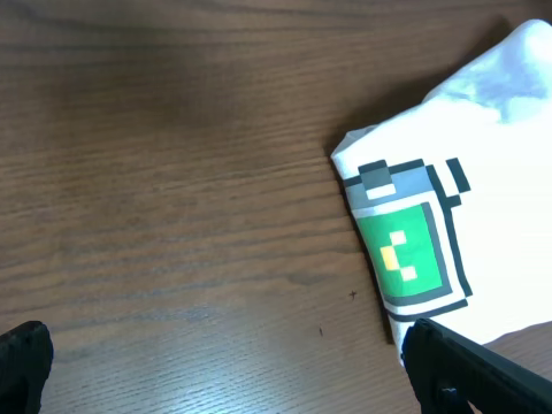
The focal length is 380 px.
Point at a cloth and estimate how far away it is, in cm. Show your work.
Position in the image: (465, 174)
Opposite edges: (441, 83), (525, 325)
Span in pixels = sqrt((525 - 441)**2 + (325 - 83)**2) = 256 px
Real span ~ 19.4 cm
Depth = focal length * real span / span in pixels = 380 * 19.4 / 256 = 28.8 cm
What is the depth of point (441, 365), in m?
0.080
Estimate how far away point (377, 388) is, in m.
0.288
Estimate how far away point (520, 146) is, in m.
0.273
